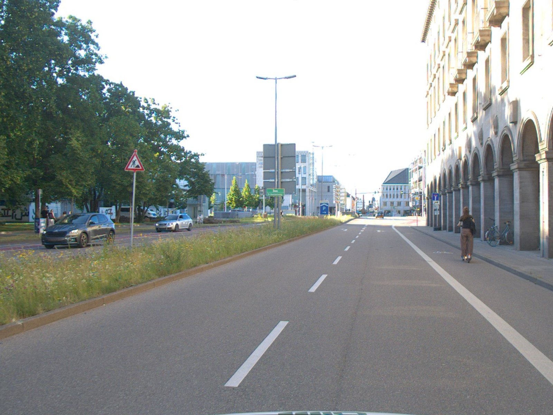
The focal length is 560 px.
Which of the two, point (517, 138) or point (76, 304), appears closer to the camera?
point (76, 304)

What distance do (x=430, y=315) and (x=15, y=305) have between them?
19.1 feet

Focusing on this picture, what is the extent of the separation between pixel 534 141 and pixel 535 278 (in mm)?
9635

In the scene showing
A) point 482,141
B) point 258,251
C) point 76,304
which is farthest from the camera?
point 482,141

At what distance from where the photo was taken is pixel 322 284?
1171 cm

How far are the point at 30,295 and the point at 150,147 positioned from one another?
55.3 m

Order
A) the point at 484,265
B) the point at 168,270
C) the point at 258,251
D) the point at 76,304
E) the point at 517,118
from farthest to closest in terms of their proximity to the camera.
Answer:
1. the point at 517,118
2. the point at 258,251
3. the point at 484,265
4. the point at 168,270
5. the point at 76,304

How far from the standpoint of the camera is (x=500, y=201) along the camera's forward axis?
24851mm

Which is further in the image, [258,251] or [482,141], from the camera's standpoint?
[482,141]

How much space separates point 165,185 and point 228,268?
4591cm

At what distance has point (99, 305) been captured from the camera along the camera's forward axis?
852 centimetres

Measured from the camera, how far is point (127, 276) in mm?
10294

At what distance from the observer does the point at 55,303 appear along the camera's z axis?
25.9ft

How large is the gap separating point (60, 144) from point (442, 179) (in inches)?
1297

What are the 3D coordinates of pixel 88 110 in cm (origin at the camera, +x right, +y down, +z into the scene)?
(-1620, -794, 4859)

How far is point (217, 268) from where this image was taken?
46.6 ft

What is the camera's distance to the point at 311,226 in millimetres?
37876

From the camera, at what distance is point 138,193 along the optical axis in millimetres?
49719

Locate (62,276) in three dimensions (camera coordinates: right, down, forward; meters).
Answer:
(-3.47, 1.06, 9.14)

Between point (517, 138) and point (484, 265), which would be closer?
point (484, 265)

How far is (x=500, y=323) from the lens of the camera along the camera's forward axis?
787 cm

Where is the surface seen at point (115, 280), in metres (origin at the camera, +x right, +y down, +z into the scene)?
(-2.86, 1.24, 10.03)

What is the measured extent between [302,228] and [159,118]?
4487 centimetres
